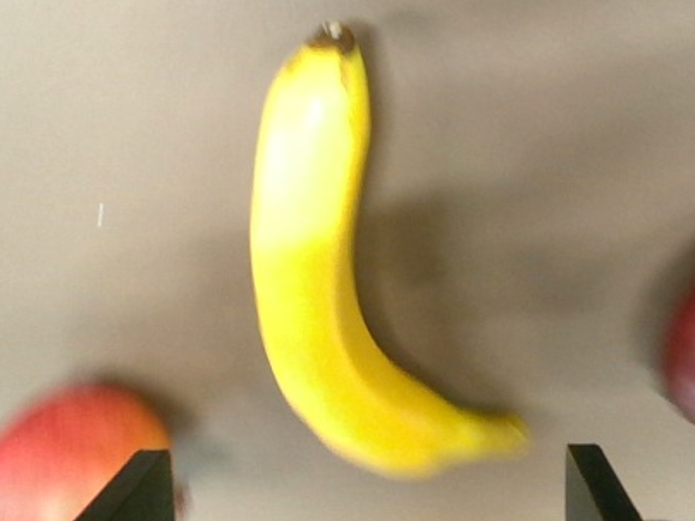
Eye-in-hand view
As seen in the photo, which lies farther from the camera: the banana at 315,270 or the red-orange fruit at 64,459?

the red-orange fruit

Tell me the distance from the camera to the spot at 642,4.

I'd say 0.197 meters.

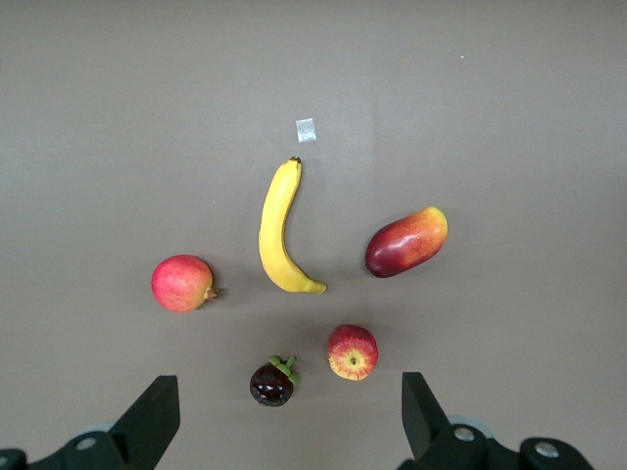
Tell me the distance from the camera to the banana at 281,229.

I'd say 0.509 meters.

